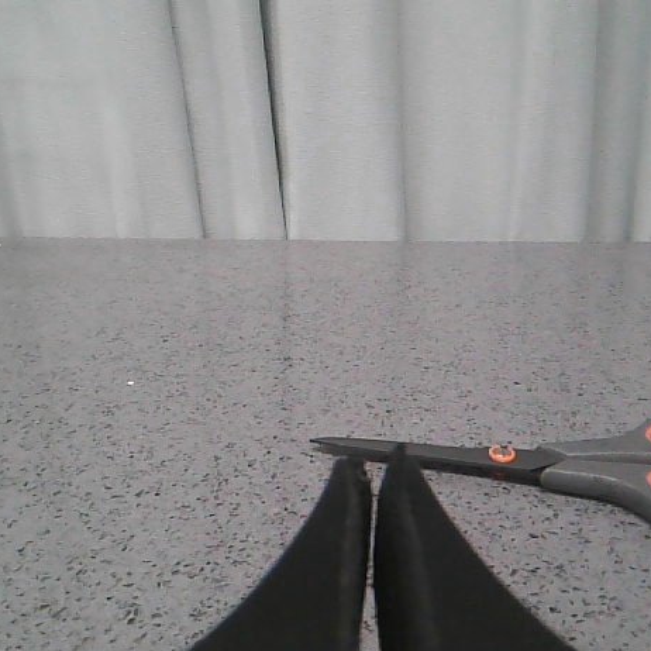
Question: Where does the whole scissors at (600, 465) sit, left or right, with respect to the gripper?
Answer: right

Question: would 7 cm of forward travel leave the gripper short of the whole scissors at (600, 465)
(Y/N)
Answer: Y

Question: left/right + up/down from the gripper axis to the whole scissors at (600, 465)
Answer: 9.2 cm right / 8.3 cm down

